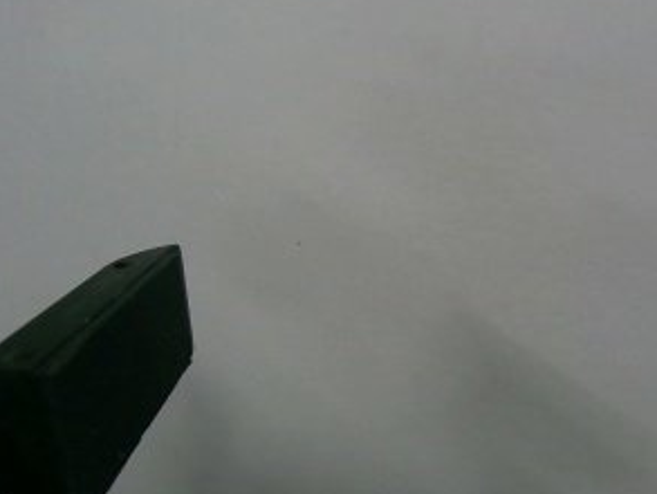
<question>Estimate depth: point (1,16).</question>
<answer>approximately 23.6 centimetres</answer>
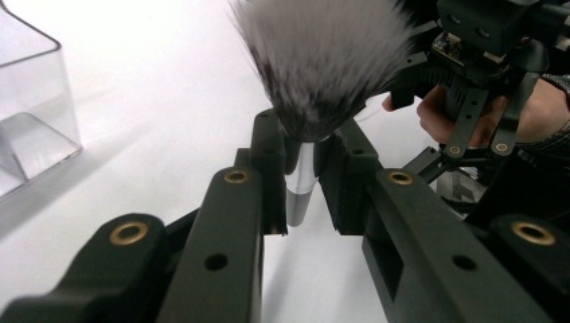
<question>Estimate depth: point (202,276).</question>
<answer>approximately 5.0 centimetres</answer>
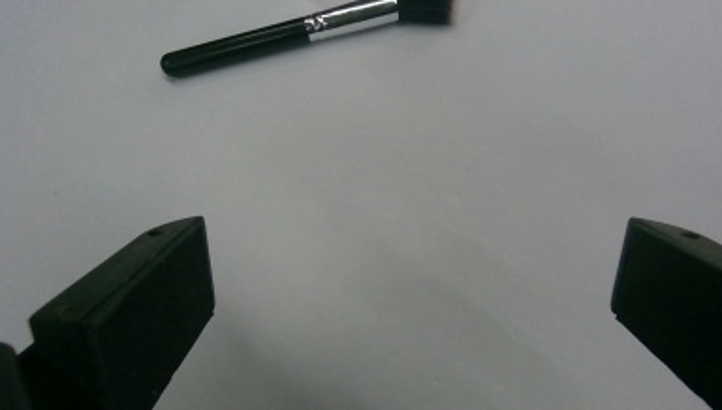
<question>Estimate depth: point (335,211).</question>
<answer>approximately 18.2 centimetres</answer>
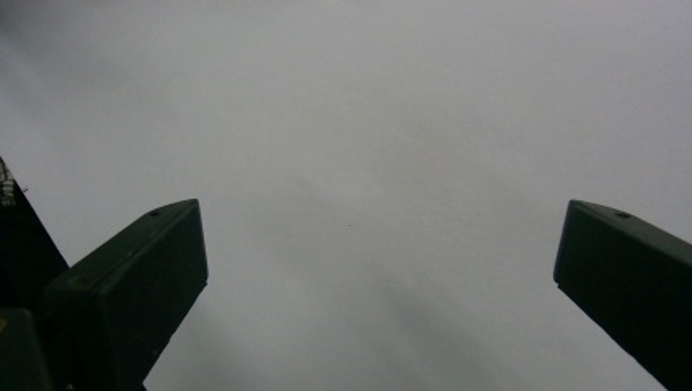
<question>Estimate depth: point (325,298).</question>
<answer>approximately 16.4 centimetres</answer>
